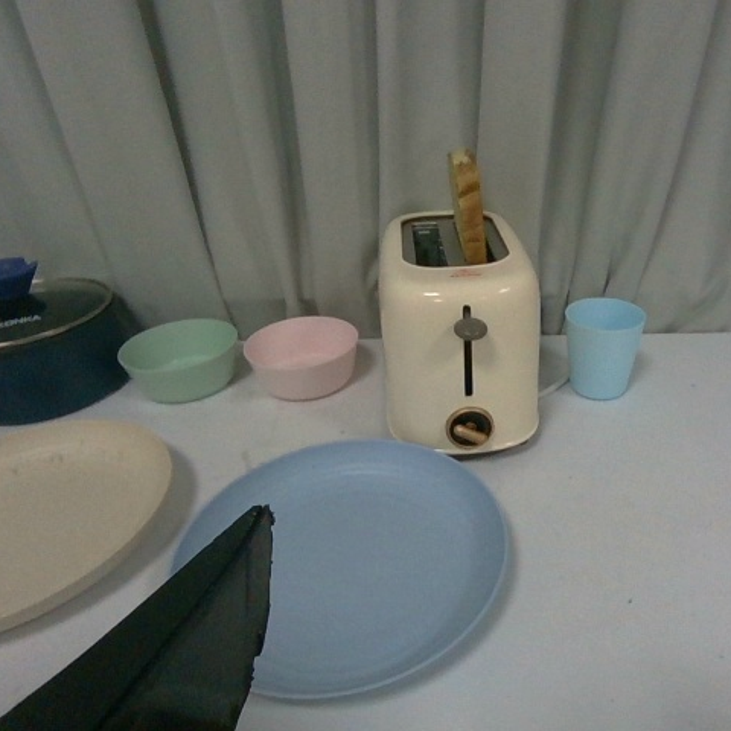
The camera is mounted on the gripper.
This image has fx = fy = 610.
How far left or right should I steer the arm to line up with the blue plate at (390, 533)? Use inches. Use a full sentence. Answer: To line the gripper up with the blue plate at (390, 533), it needs to move 2.0 inches to the left.
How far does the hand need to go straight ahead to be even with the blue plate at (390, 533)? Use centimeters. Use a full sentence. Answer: The blue plate at (390, 533) lies ahead of the gripper tips, along the gripper axis, by 25.3 centimeters.
